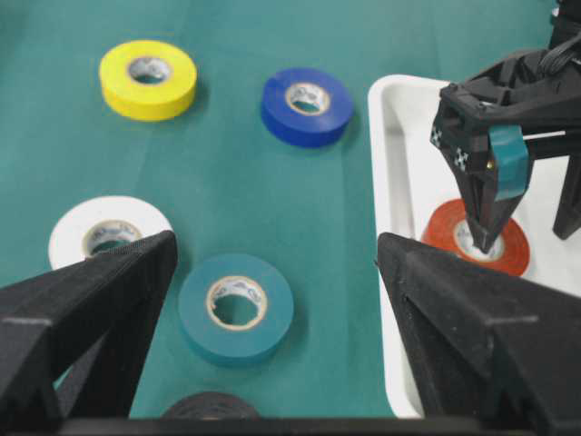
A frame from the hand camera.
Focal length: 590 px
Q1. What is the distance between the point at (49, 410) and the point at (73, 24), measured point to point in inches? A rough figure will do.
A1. 19 in

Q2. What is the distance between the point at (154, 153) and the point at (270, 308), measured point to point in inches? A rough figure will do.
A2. 6 in

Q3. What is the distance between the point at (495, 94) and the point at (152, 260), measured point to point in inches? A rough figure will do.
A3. 10 in

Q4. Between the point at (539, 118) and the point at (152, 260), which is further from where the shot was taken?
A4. The point at (539, 118)

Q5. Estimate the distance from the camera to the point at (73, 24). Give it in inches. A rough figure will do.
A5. 20 in

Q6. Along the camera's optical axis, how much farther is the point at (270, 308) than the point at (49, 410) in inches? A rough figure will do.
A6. 11 in

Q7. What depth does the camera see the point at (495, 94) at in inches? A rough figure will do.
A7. 13 in

